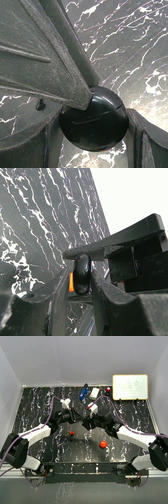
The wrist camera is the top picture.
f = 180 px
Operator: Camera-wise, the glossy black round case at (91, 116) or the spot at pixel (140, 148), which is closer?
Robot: the spot at pixel (140, 148)
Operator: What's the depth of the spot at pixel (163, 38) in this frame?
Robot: roughly 0.292 m
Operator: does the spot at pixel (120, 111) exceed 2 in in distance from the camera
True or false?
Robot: true
